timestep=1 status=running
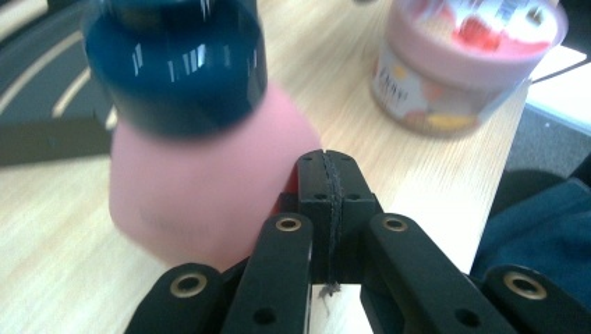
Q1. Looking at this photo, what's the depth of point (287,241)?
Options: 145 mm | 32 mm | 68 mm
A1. 68 mm

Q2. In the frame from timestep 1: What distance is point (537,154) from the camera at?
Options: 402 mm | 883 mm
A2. 883 mm

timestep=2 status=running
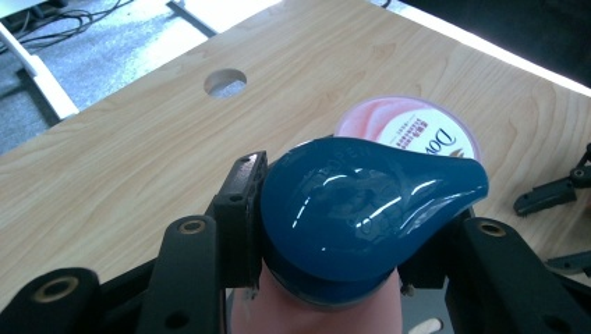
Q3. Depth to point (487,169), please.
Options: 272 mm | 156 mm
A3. 272 mm

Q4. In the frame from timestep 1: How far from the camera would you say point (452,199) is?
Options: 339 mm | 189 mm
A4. 189 mm

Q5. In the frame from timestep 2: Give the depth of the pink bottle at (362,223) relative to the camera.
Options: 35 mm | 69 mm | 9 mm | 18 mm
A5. 69 mm

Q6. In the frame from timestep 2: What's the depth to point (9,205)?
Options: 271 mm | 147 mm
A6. 271 mm

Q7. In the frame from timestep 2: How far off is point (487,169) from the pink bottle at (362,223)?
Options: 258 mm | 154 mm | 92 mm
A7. 258 mm

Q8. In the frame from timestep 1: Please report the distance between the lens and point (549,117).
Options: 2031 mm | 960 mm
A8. 960 mm

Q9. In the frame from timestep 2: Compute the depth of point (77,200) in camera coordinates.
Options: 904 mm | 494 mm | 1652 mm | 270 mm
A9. 270 mm

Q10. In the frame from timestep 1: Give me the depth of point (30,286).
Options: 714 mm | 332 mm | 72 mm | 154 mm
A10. 154 mm

